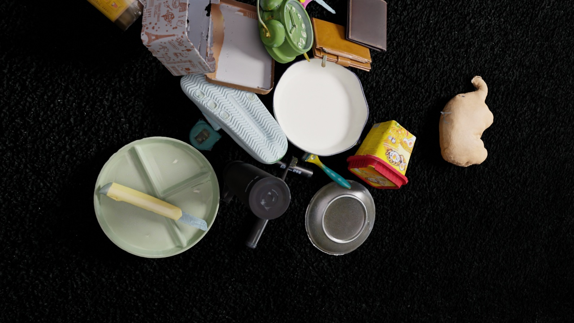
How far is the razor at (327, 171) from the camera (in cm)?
90.7
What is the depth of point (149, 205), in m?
0.753
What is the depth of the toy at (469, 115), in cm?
98.8
